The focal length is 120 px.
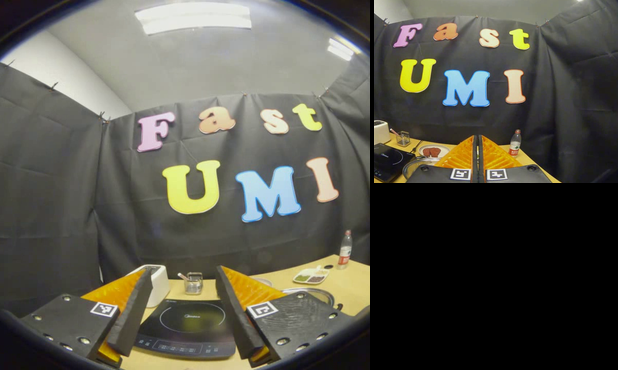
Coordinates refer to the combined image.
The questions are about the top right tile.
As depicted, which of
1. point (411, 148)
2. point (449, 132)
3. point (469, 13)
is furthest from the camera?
point (469, 13)

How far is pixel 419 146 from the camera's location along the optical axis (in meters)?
0.606

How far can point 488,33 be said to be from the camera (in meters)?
0.986

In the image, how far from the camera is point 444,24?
0.894 m

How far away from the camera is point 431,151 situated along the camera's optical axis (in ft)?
1.805

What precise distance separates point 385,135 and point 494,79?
0.967 meters

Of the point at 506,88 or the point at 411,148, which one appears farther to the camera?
the point at 506,88

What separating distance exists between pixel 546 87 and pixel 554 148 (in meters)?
0.579

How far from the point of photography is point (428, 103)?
2.596ft

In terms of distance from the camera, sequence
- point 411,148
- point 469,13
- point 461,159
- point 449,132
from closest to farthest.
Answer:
1. point 461,159
2. point 411,148
3. point 449,132
4. point 469,13

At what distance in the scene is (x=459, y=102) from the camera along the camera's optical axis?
0.847 m

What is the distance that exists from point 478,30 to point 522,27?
1.589ft

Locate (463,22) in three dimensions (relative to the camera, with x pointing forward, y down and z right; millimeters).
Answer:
(949, -790, -298)

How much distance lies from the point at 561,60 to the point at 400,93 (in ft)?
4.585

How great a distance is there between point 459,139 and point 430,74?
638 millimetres

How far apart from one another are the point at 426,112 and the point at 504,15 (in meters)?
2.548

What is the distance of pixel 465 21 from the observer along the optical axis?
0.956 meters

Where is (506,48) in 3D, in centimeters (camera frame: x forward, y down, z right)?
(98.5, -43.8, 10.5)

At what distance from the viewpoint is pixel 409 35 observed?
30.91 inches

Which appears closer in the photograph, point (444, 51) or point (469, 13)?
point (444, 51)

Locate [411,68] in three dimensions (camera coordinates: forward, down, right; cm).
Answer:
(77.6, -21.8, -70.6)

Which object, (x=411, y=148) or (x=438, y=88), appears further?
(x=438, y=88)

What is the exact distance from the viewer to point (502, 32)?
101.6 cm
